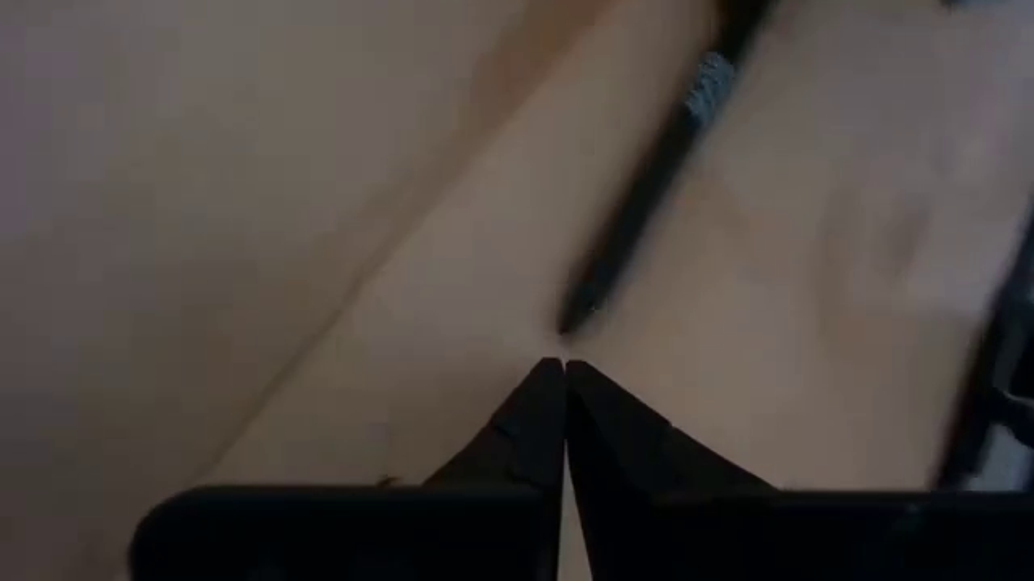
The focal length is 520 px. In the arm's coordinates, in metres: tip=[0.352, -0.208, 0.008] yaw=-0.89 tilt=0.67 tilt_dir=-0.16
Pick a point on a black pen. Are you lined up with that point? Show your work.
Black pen: pixel (698, 107)
Spot straight below the gripper: (537, 382)
Error right in the picture ≈ 0.044 m
Error up in the picture ≈ 0.071 m
Picture right, in the arm's axes = (cos(yaw), sin(yaw)) = (cos(-0.89), sin(-0.89)) = (0.629, -0.777)
Picture up, in the arm's axes = (-sin(yaw), cos(yaw)) = (0.777, 0.629)
Move = error right · picture right + error up · picture up = 0.044 · (0.629, -0.777) + 0.071 · (0.777, 0.629) = (0.083, 0.010) m
Target = tip + move = (0.352, -0.208) + (0.083, 0.010) = (0.435, -0.198) m
Distance to move = √(0.083² + 0.010²) = 0.084 m
Lined up (within 0.02 m)? 0.084 ≥ 0.02, so no
